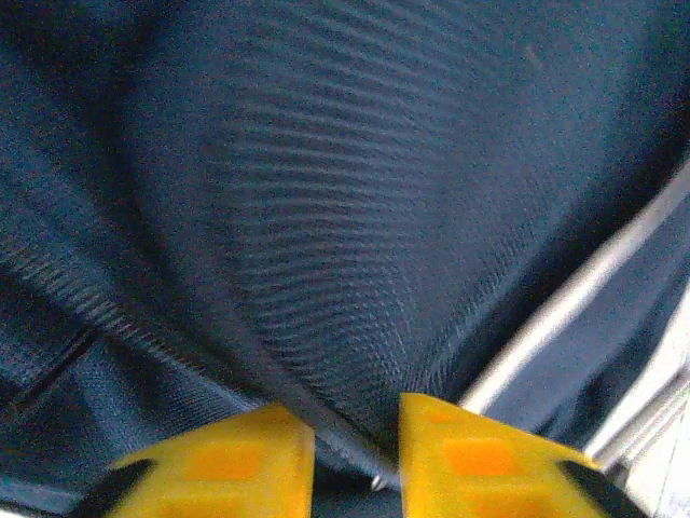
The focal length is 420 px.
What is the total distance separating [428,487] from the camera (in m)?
0.064

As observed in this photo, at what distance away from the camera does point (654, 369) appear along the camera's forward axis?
474mm

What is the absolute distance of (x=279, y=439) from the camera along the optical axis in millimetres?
70

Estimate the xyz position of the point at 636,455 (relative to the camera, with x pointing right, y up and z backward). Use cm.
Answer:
(36.3, -24.3, -51.7)

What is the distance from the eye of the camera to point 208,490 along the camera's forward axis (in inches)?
2.29

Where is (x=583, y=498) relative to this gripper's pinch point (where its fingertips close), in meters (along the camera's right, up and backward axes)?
(0.030, 0.003, 0.038)

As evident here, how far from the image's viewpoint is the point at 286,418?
7.8cm

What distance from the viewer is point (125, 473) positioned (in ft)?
0.201

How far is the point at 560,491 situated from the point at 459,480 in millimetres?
13

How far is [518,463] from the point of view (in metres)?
0.067

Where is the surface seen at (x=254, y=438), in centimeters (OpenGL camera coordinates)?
(-1.5, -3.0, -7.1)

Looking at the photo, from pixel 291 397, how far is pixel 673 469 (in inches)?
32.67

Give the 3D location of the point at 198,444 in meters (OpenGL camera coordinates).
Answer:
(-0.024, -0.031, -0.070)

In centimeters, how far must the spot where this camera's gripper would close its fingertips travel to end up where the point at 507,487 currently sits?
4.1

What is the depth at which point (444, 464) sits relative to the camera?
63 millimetres

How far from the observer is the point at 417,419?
0.254 feet

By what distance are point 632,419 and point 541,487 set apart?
53.2 centimetres

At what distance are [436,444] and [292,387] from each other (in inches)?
1.17
